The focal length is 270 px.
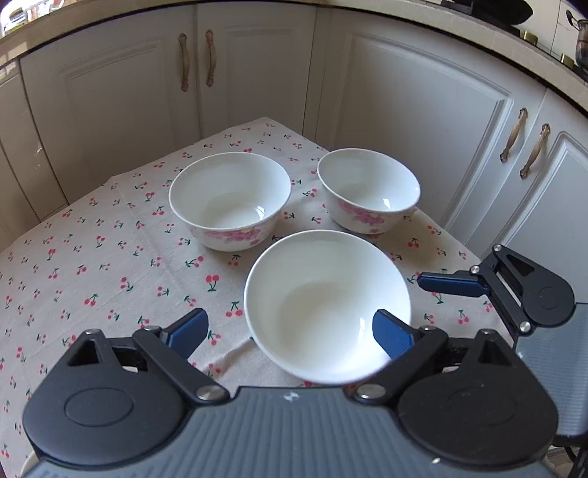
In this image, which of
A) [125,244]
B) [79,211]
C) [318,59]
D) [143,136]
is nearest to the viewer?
[125,244]

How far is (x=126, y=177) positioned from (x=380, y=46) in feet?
2.094

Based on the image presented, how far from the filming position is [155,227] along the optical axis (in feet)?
0.876

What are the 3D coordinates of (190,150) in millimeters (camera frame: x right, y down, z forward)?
(-146, -139, 360)

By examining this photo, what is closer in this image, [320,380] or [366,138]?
[320,380]

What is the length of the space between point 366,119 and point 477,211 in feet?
1.277

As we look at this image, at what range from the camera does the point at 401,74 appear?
1.750 ft

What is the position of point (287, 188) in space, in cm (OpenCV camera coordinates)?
(-0.3, -5.2, 24.0)

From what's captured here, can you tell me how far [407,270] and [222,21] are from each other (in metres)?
0.619

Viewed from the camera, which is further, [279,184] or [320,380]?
[279,184]

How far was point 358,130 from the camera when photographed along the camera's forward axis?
0.732m

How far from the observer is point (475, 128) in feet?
1.549

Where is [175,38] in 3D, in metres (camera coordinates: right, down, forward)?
(-0.241, -0.436, 0.410)

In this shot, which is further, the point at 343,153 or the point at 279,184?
the point at 343,153

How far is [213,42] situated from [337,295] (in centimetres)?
59.7

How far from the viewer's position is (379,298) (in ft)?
0.631

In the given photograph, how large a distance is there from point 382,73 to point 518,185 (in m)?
0.429

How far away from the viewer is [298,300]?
0.214m

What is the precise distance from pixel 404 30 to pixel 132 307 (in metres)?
0.730

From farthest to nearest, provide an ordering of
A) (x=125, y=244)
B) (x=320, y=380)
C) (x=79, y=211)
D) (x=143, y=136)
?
(x=143, y=136), (x=79, y=211), (x=125, y=244), (x=320, y=380)

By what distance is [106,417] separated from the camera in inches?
1.55

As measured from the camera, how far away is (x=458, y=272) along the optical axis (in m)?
0.175

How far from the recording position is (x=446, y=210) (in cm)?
64.7
